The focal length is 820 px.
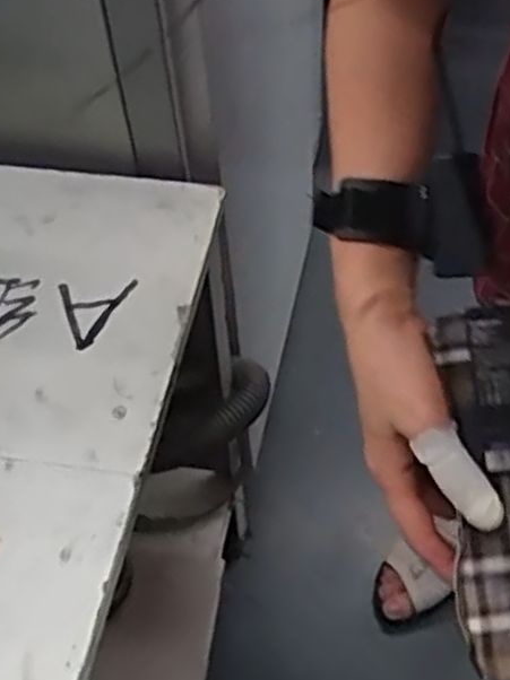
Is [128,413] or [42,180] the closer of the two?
[128,413]

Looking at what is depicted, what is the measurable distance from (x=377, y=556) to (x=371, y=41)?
90.6cm

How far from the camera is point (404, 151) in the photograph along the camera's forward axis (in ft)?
1.509

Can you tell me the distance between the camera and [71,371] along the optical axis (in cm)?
58.9

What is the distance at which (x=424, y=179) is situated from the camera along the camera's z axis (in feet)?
1.497

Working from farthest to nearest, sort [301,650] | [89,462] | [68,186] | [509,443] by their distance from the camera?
[301,650]
[68,186]
[89,462]
[509,443]

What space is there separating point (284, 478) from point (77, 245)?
0.684 metres

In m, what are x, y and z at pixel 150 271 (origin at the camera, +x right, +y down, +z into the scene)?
(-0.079, -0.053, 0.637)

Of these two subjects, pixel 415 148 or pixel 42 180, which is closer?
pixel 415 148

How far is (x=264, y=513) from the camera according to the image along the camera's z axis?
122.7cm

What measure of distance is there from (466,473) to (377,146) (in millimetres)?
188

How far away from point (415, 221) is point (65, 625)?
29.6 centimetres

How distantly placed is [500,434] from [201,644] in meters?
0.626

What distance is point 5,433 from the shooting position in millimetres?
565

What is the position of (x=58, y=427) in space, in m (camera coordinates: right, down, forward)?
(-0.128, 0.056, 0.565)

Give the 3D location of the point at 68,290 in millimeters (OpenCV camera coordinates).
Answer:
(-138, -38, 626)

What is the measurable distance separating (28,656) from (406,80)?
0.378 metres

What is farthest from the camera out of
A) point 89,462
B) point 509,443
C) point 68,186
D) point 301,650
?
point 301,650

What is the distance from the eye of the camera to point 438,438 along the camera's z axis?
436 mm

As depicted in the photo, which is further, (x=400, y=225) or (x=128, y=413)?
(x=128, y=413)

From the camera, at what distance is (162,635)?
954mm

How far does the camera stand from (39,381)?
23.09 inches

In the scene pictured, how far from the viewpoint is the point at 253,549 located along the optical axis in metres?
1.213
